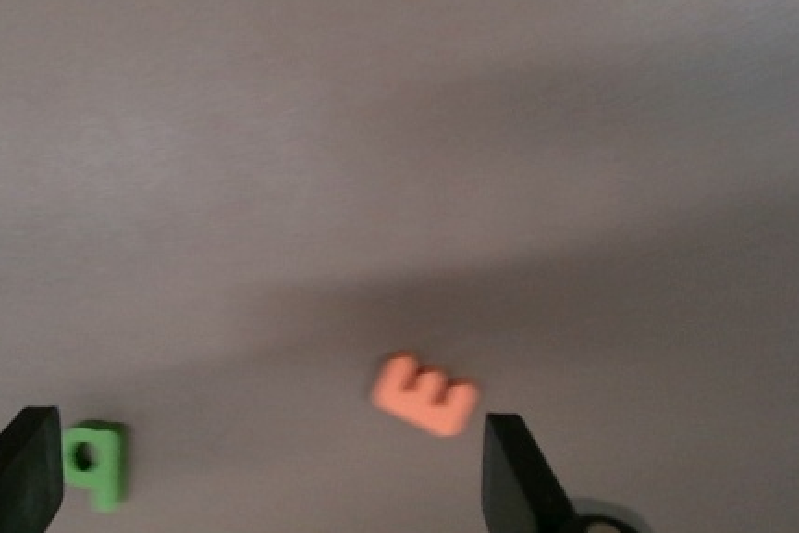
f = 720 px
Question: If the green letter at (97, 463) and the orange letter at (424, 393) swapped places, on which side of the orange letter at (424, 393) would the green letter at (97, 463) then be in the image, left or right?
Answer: right

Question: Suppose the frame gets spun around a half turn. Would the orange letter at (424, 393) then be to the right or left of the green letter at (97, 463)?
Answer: left

